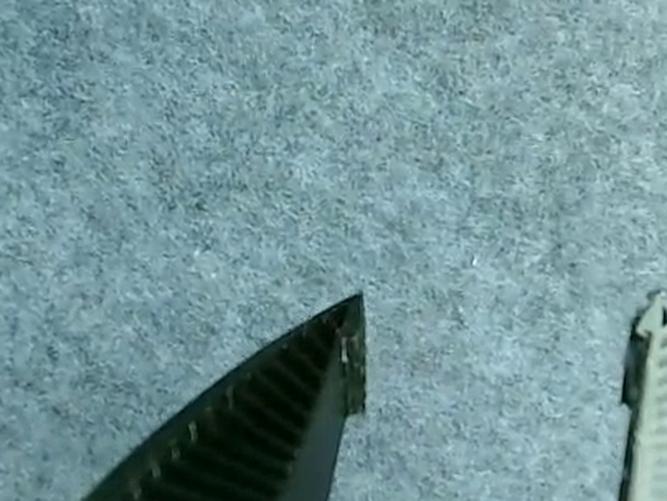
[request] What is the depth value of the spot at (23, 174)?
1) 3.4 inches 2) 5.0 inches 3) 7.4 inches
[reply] 3) 7.4 inches
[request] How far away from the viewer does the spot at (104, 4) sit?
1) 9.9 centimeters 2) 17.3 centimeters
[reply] 2) 17.3 centimeters
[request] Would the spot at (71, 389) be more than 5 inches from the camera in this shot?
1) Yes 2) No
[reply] 1) Yes
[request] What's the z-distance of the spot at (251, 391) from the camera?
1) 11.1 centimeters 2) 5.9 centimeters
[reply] 1) 11.1 centimeters
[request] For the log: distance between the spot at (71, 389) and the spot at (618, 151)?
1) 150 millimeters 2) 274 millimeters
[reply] 1) 150 millimeters
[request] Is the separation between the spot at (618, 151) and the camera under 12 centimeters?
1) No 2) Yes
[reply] 1) No
